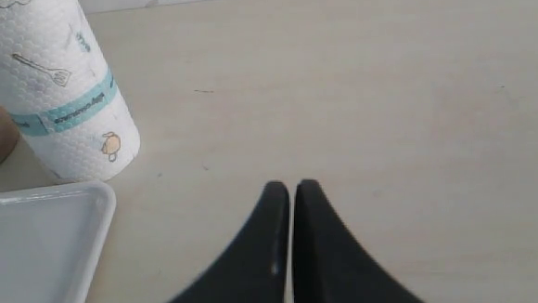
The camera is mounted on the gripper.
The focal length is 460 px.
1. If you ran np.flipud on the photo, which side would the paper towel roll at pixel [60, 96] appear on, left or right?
Left.
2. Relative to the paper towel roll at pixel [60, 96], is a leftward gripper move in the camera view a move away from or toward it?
Toward.
